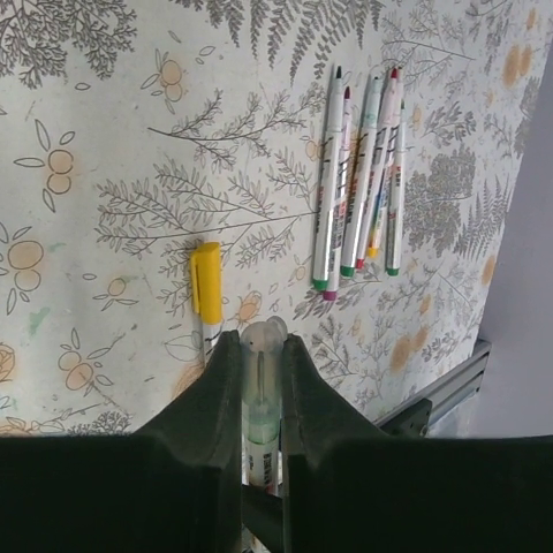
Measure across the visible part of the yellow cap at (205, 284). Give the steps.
Actual span ≈ 4.1 cm
Opposite edges: (204, 244), (207, 323)
Span in the image = sqrt((207 - 204)^2 + (323 - 244)^2) = 79 px
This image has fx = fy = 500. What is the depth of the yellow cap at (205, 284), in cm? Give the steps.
Distance = focal length * actual span / span in the image = 500 * 4.1 / 79 = 25.9 cm
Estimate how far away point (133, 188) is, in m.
0.208
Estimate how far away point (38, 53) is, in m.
0.166
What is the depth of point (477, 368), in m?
0.700
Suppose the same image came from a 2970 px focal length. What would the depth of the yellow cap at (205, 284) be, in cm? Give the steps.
Distance = focal length * actual span / span in the image = 2970 * 4.1 / 79 = 154.1 cm
